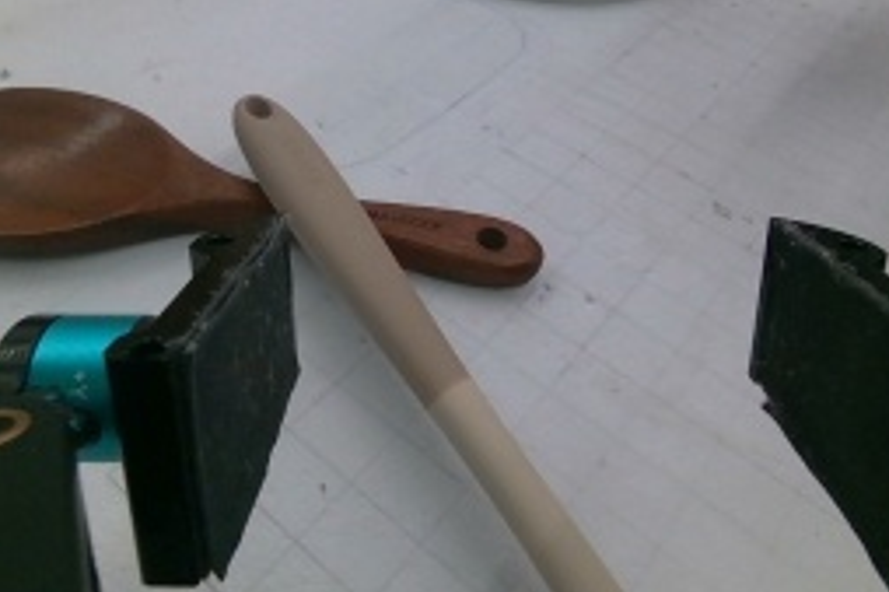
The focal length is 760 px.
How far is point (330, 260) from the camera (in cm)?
21.6
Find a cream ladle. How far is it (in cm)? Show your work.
Position in the image: (446, 390)
Endpoints: (418, 395), (465, 364)
Span in pixels = √((465 - 418)² + (395 - 364)²) = 56 px
Actual span ≈ 1.4 cm
Depth = focal length · actual span / span in pixels = 760 · 1.4 / 56 = 19.0 cm
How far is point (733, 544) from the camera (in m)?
0.197
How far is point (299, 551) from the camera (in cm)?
18.4
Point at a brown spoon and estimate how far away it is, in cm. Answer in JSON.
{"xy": [78, 169], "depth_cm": 25.0}
